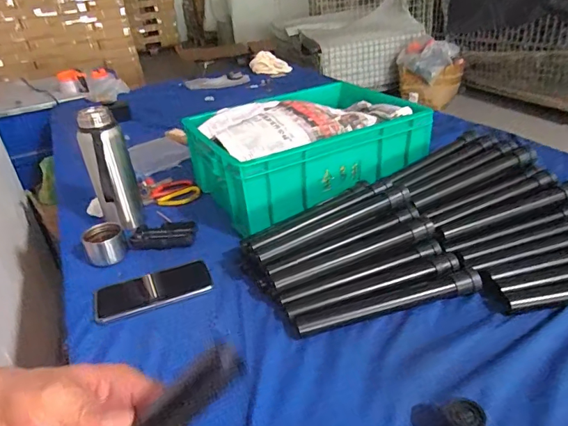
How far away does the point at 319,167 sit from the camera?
2.387 feet

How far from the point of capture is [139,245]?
2.373 ft

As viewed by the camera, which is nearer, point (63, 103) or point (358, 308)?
point (358, 308)

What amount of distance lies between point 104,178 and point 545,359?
0.686 m

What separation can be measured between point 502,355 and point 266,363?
26.4 centimetres

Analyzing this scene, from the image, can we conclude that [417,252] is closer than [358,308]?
No

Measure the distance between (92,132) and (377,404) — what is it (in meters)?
0.586

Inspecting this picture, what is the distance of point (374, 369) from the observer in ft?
1.568

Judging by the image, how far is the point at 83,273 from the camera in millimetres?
686

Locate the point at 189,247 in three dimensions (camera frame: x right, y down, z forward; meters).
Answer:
(-0.159, 0.058, 0.727)

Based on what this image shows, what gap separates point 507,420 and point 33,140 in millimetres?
1885

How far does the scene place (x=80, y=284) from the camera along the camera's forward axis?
0.668m

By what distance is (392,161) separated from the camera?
0.811 m

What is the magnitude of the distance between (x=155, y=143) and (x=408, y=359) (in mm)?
860

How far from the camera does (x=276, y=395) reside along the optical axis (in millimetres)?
456

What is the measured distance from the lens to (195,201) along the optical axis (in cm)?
87.1

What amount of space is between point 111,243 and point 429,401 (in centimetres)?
51.2

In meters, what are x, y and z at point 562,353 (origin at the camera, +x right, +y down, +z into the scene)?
(0.307, 0.155, 0.475)

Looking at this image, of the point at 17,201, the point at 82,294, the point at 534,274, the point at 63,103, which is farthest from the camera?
the point at 63,103

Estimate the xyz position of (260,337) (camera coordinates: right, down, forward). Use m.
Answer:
(-0.028, 0.153, 0.527)

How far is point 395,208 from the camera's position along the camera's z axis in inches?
25.71

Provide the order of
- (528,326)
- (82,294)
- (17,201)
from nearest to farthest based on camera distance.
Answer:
(528,326)
(82,294)
(17,201)

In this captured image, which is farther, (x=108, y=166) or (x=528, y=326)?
(x=108, y=166)
